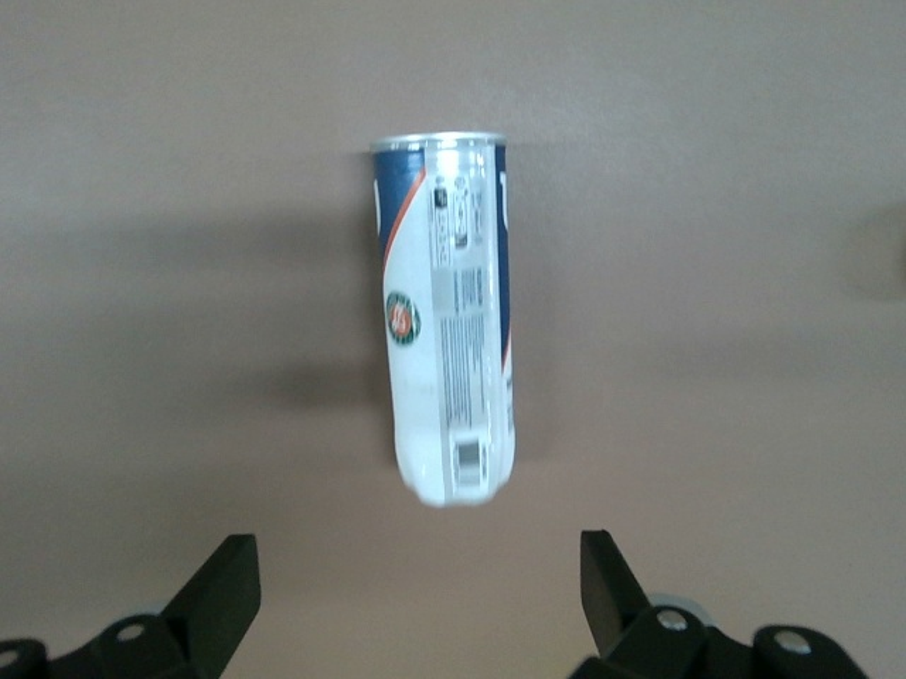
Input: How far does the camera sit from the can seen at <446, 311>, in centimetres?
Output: 29.6 centimetres
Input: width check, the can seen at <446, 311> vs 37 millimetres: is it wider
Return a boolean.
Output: true
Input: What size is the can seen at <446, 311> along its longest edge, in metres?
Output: 0.210 metres
